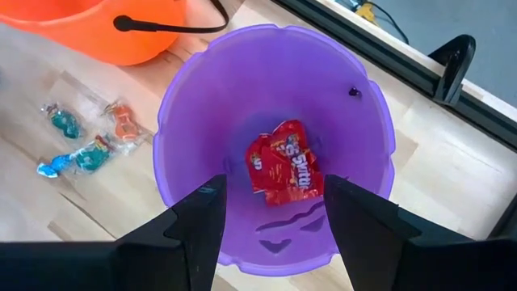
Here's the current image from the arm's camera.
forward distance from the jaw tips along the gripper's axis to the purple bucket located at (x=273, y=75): 16.7 centimeters
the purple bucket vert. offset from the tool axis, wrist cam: up: 2.8 centimeters
